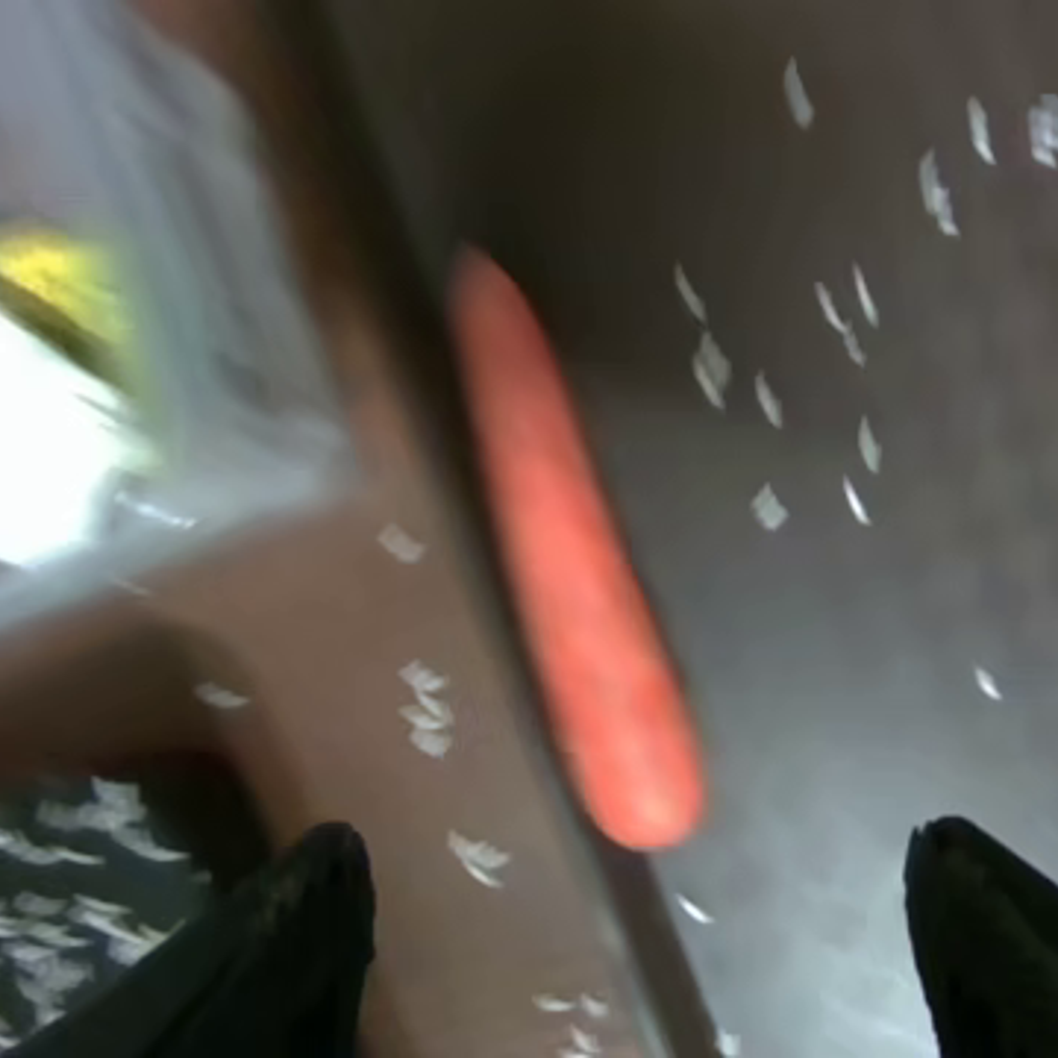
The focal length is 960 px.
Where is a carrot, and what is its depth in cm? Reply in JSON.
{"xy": [609, 680], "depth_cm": 20.6}
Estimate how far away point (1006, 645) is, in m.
0.22
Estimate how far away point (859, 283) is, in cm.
22.3
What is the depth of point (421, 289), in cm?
23.0
